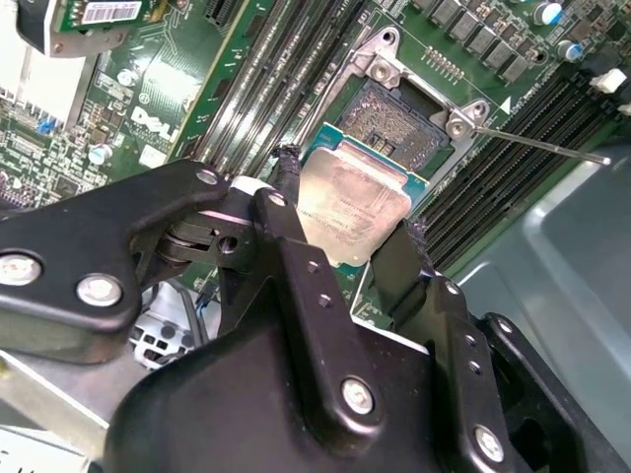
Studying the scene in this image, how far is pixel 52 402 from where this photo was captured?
0.182 ft

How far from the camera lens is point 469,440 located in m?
0.065

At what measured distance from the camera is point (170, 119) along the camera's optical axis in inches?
7.75

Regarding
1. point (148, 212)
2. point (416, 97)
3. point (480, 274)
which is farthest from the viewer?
point (480, 274)

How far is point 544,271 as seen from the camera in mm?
189

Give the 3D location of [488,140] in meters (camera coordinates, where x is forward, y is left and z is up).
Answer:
(0.196, -0.088, 0.047)

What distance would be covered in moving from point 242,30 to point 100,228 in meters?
0.111

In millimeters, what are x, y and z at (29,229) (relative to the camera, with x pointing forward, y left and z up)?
(63, 47, 1)

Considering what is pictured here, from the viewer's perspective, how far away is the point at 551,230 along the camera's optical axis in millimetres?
201

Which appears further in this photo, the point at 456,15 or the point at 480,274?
the point at 480,274

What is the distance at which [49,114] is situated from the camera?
19.3 centimetres

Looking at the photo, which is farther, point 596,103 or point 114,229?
point 596,103

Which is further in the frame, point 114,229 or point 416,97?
point 416,97

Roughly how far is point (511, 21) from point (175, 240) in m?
0.166

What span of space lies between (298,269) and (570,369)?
0.137 meters

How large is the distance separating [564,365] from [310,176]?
0.129 meters

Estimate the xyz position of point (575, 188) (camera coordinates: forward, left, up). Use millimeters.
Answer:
(202, -136, 24)

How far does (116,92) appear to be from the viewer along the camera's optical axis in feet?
0.624

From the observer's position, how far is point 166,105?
0.633 feet

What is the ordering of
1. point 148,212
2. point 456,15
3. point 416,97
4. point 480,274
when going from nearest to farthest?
point 148,212 < point 456,15 < point 416,97 < point 480,274

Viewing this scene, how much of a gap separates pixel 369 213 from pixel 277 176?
37 millimetres

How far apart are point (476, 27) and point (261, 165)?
0.117 m

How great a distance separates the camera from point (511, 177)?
0.202 m
